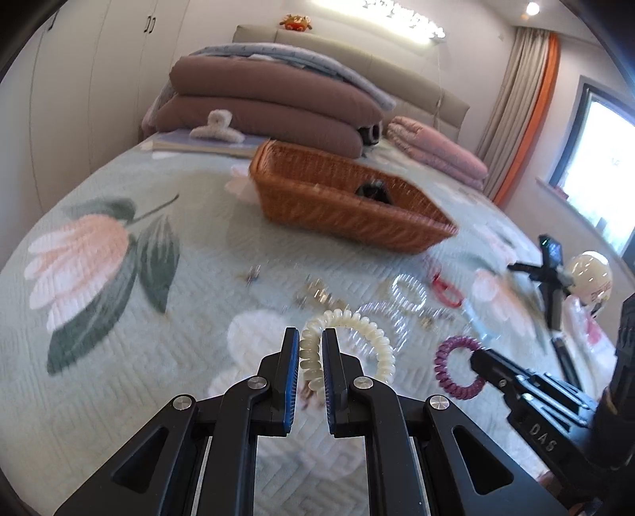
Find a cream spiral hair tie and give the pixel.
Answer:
[369,334]

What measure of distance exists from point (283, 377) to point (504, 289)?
1.545ft

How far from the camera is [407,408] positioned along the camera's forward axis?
0.065 m

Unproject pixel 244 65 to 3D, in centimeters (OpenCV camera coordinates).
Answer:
(-18.1, -54.3, 45.8)

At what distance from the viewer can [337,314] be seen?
13.9 centimetres

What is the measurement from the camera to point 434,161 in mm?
1177

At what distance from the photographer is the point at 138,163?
342 millimetres

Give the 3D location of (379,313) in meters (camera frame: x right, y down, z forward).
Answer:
(0.065, 0.041, 0.230)

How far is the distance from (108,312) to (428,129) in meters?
1.494

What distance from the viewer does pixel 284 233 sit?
0.927 feet

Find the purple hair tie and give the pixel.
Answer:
(445, 357)

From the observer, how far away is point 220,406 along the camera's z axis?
2.59 inches

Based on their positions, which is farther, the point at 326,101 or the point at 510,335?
the point at 326,101

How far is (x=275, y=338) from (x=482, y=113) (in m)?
2.625

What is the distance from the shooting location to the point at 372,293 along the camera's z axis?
0.812ft

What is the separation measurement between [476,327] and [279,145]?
39.5 cm

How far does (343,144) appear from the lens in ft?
2.083

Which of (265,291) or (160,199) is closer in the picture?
(265,291)

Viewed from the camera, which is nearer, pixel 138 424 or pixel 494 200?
pixel 138 424
